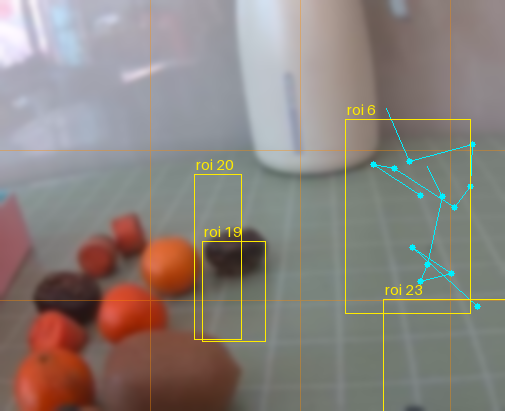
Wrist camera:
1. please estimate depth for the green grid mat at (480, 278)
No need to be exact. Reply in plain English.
Around 276 millimeters.
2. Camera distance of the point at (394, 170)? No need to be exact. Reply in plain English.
I'd say 446 millimeters.
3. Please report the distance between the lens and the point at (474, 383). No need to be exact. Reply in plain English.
202 millimeters, roughly.
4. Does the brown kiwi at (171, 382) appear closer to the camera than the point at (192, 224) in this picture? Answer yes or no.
Yes.
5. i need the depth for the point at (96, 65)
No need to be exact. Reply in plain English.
578 millimeters, roughly.
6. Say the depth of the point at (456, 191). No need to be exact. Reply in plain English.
The camera is 391 millimeters from the point at (456, 191).
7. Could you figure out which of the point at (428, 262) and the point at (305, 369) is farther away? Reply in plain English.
Probably the point at (428, 262).
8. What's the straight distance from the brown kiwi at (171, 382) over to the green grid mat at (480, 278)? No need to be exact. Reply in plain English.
About 202 millimeters.
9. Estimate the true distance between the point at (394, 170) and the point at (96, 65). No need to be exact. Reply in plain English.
Best guess: 387 millimeters.
